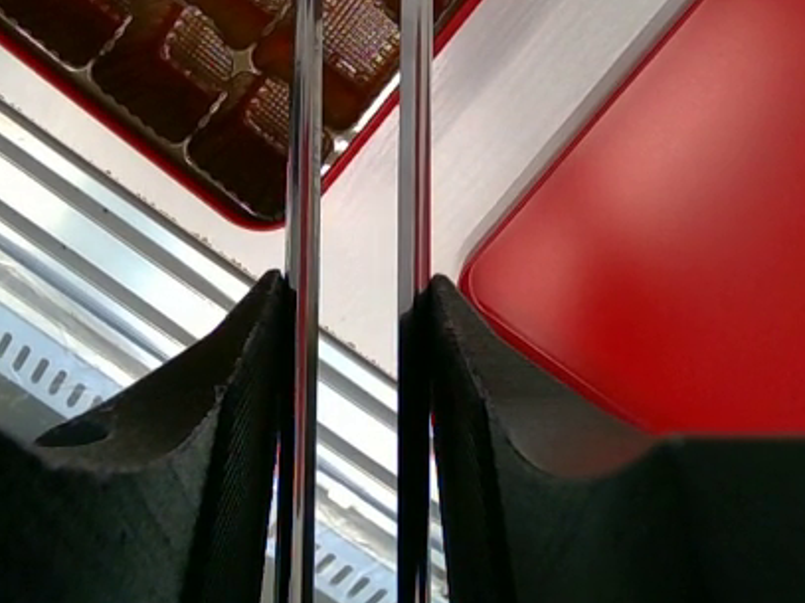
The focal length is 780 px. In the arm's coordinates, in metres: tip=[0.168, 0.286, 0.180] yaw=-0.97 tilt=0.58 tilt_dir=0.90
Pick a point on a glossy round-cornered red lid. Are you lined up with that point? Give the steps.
Glossy round-cornered red lid: pixel (756, 252)
Where the gripper would land: (444, 106)
Gap right in the image ≈ 0.124 m
Gap up in the image ≈ -0.052 m
Image right, in the arm's axes = (cos(yaw), sin(yaw)) = (cos(-0.97), sin(-0.97)) = (0.565, -0.825)
Image up, in the arm's axes = (-sin(yaw), cos(yaw)) = (0.825, 0.565)
Move = gap right × image right + gap up × image up = 0.124 × (0.565, -0.825) + (-0.052) × (0.825, 0.565) = (0.027, -0.132) m
Goal = tip + move = (0.168, 0.286) + (0.027, -0.132) = (0.195, 0.154) m
Distance to move = √(0.027² + (-0.132)²) = 0.135 m
Lined up (within 0.02 m)? 0.135 ≥ 0.02, so no
